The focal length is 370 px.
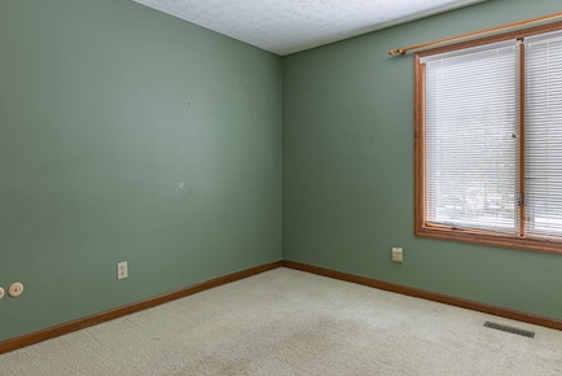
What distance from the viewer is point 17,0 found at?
6.96 feet

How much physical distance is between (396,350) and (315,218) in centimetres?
180

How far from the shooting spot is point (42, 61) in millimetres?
2243

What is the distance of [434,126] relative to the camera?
3317mm

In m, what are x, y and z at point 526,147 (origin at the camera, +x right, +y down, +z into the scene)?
(1.77, -0.30, 2.90)

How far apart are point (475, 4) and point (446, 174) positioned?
1350 mm

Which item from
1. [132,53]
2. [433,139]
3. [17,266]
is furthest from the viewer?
[433,139]

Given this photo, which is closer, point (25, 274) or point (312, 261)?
point (25, 274)

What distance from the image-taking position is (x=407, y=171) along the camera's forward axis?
342 centimetres

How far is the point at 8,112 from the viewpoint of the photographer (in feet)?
6.89

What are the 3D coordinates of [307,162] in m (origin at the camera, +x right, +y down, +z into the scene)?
(0.27, -0.28, 4.04)

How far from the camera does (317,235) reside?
3994 millimetres

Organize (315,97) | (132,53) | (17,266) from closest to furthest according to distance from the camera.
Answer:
(17,266) → (132,53) → (315,97)

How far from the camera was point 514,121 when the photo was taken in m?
2.95

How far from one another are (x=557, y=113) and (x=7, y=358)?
12.8ft

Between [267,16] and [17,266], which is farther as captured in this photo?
[267,16]

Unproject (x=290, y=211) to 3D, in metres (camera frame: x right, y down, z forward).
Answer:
(0.09, 0.27, 4.22)

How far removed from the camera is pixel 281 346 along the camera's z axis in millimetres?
2365

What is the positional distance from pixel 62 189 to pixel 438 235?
2967 millimetres

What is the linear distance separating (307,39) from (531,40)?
1815mm

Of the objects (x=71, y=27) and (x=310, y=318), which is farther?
(x=310, y=318)

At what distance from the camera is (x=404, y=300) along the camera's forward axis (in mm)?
3310

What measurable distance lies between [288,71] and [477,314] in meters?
2.92
